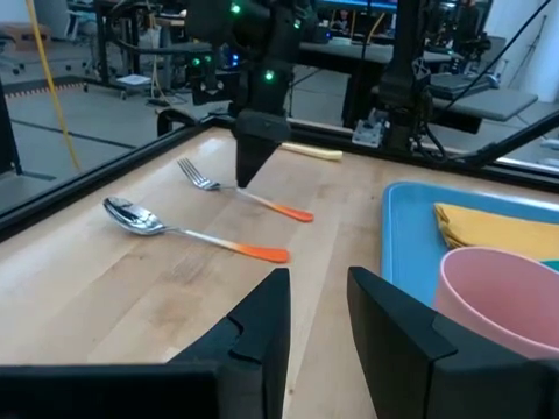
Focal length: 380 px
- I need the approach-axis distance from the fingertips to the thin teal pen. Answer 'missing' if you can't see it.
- missing
